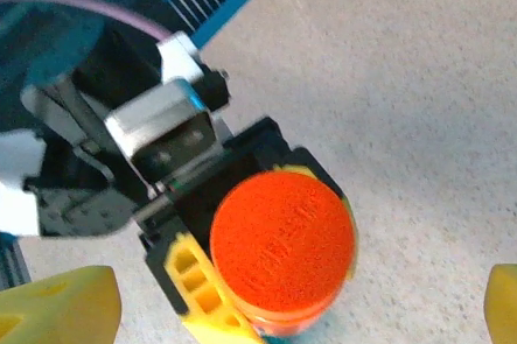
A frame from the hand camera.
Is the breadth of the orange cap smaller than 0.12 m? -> Yes
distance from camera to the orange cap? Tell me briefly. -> Along the camera's viewing axis, the orange cap is 0.159 m out.
